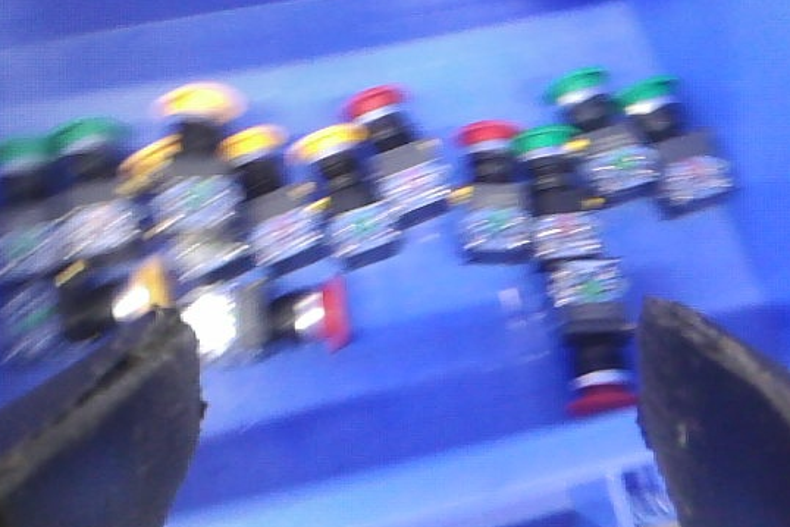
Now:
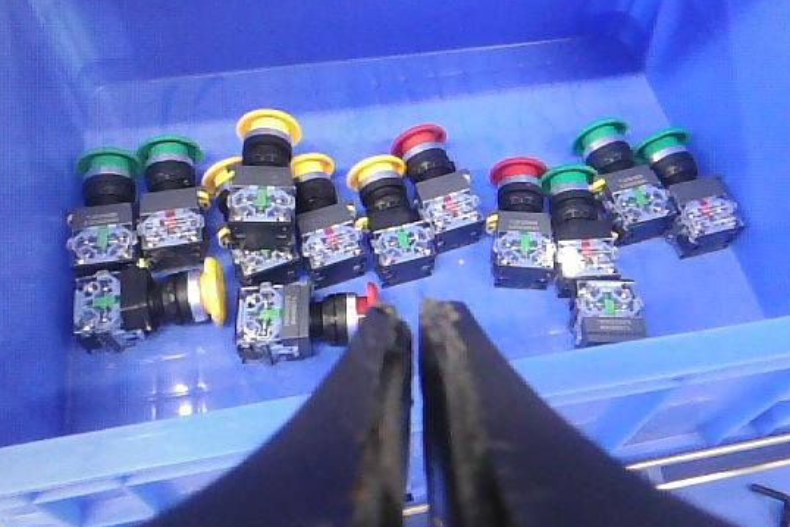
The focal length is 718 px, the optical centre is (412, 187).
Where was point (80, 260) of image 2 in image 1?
out of view
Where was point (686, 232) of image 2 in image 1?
[674, 197]
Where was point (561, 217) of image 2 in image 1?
[537, 187]
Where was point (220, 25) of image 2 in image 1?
out of view
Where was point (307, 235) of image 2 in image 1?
[258, 225]
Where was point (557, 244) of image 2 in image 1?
[532, 220]
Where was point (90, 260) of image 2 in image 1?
[9, 272]
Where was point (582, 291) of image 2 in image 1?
[561, 273]
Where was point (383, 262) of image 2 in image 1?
[344, 250]
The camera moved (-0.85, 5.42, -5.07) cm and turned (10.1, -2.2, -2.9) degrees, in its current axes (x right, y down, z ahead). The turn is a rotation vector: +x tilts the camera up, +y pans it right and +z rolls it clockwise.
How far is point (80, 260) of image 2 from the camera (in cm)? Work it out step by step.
In image 1: out of view, so can't triangulate
Depth by eye ≈ 39.7 cm
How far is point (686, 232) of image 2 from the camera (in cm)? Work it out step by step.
In image 1: (674, 197)
Lens distortion: small
Corrected for the turn = (674, 197) rotated by (-10.1, 2.2, 2.9) degrees = (707, 341)
Shift in y = 341 - 232 = 109 px
Pixels from centre = 341 - 187 = 154 px
Depth = (focal length × move down - pixels from centre × move ahead) / shift = (718 × 5.42 - 154 × (-5.07)) / 109 = (3891.56 - (-780.78)) / 109 = 4672.34 / 109 = 42.9 cm
